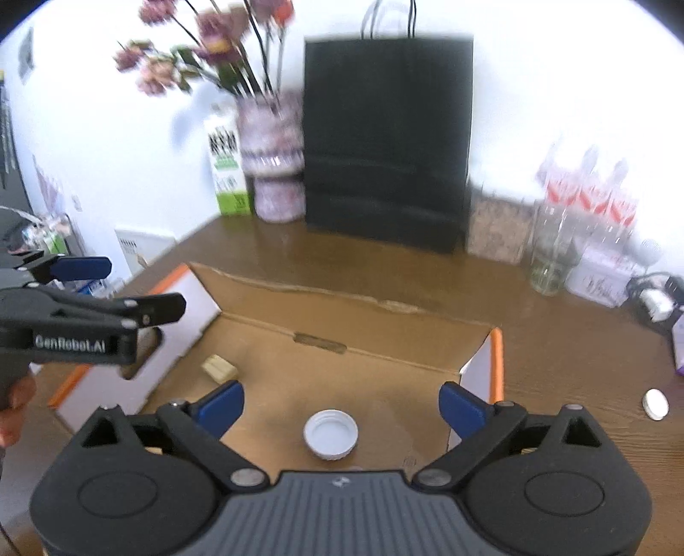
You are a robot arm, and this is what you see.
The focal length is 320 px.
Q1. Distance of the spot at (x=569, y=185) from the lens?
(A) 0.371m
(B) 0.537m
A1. A

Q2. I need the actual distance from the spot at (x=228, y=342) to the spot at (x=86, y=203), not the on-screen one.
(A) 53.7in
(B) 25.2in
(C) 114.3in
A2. A

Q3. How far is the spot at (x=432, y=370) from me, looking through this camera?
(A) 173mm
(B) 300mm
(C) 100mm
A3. B

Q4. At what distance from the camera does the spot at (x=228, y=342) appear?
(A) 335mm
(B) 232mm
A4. A

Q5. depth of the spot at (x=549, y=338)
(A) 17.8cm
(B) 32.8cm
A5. B

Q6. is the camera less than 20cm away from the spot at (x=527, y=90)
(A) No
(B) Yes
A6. A

